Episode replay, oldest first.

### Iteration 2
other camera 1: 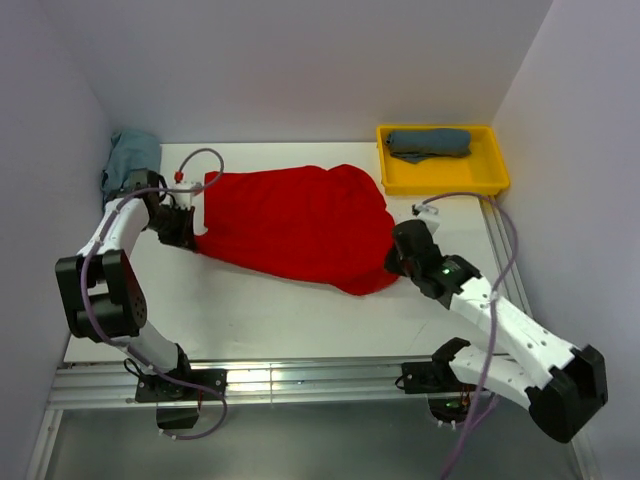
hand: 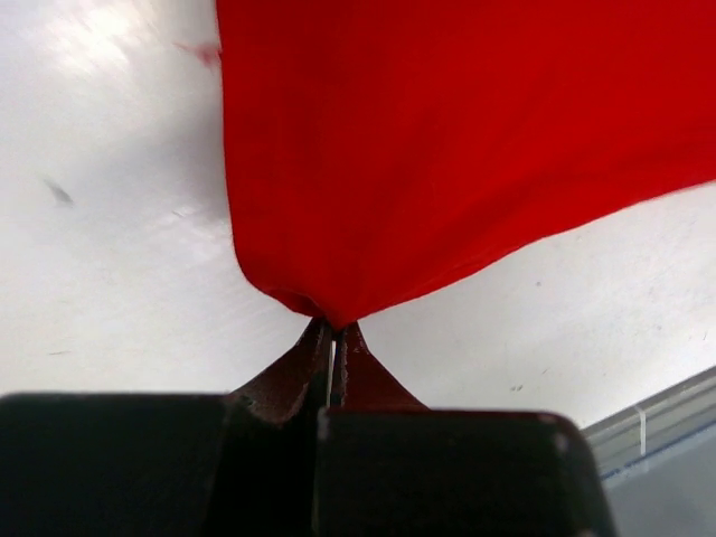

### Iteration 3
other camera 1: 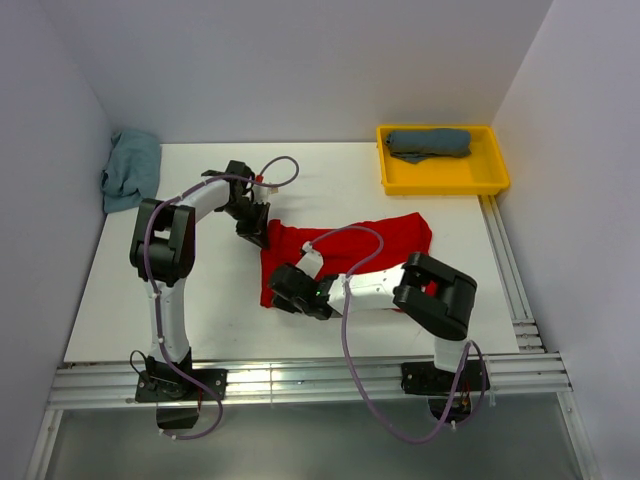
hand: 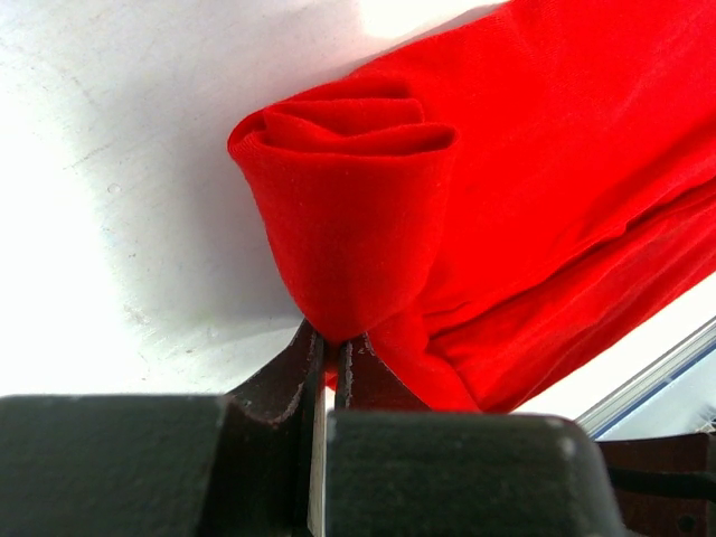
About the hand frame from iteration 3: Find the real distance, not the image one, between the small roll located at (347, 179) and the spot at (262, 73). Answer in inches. Approx. 1.3 inches.
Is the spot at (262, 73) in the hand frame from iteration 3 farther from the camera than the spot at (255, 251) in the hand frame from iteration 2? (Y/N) N.
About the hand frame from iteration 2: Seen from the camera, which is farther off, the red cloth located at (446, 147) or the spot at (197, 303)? The spot at (197, 303).
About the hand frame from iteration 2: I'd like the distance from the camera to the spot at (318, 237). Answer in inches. Approx. 7.0 inches.
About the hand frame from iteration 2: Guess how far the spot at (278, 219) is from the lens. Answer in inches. Approx. 6.9 inches.
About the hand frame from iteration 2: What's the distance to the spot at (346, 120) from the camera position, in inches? Approx. 6.4 inches.
